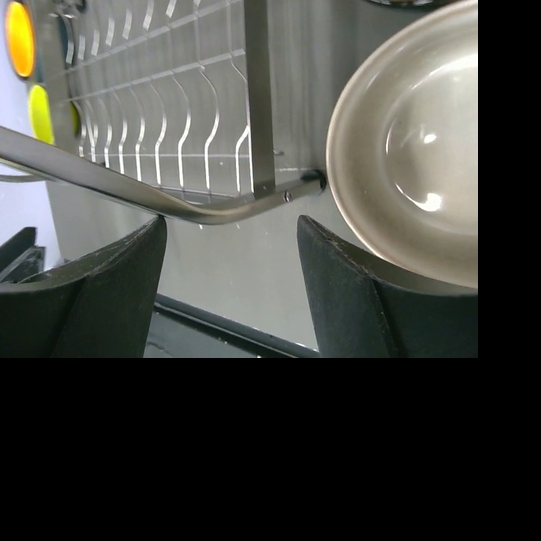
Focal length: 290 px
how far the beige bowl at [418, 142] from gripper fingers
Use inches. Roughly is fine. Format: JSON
{"answer_in": 6}
